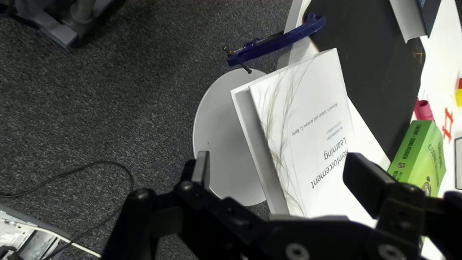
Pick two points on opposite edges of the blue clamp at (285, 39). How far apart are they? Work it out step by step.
True size ≈ 16.3 cm
Edge pixels: (228, 64), (326, 22)
Size in pixels = √((326 - 228)² + (64 - 22)²) = 107 px
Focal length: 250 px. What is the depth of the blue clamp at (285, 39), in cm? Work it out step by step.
Distance from the camera = focal length · true size / size in pixels = 250 · 16.3 / 107 = 38.1 cm
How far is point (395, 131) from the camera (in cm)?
55.7
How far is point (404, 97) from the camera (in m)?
0.59
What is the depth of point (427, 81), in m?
0.69
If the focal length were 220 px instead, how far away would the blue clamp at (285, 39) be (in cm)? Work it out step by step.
Distance from the camera = focal length · true size / size in pixels = 220 · 16.3 / 107 = 33.5 cm
